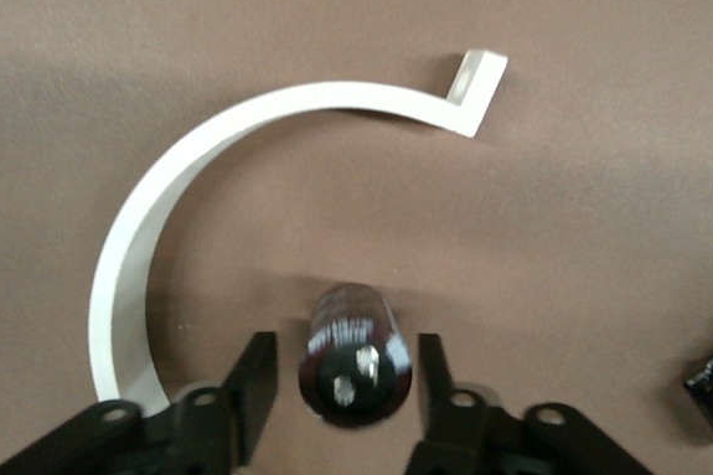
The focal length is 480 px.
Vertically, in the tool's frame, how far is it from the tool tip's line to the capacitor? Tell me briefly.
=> You need 2.5 centimeters up.
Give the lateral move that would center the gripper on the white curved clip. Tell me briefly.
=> 3.7 centimeters left to line up with the white curved clip.
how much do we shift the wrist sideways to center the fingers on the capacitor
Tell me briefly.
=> 0.5 centimeters right to line up with the capacitor.
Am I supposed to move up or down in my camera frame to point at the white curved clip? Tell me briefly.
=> Move the hand up.
